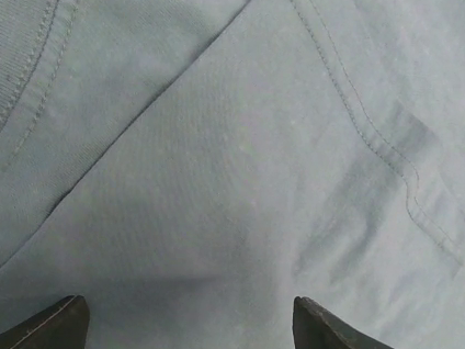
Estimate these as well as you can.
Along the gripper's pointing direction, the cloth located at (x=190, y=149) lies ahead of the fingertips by 4 centimetres.
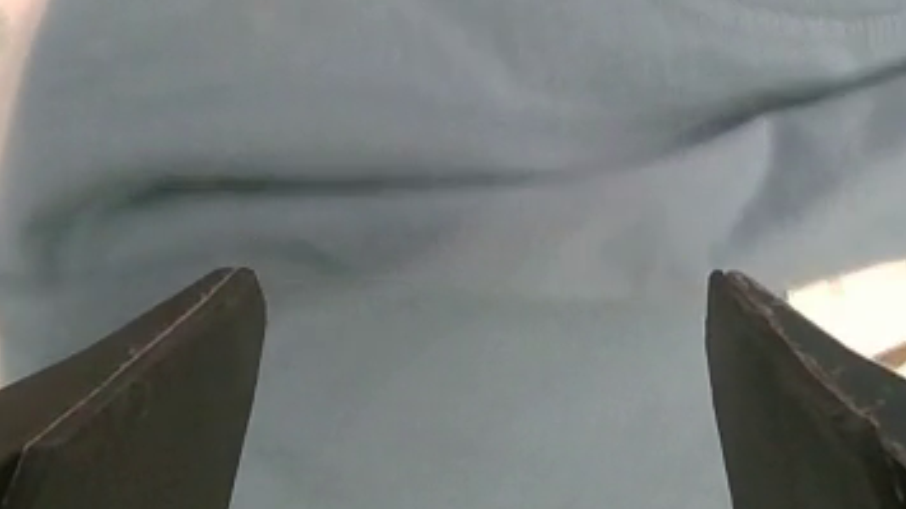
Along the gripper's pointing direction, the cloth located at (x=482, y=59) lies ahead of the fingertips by 8 centimetres.
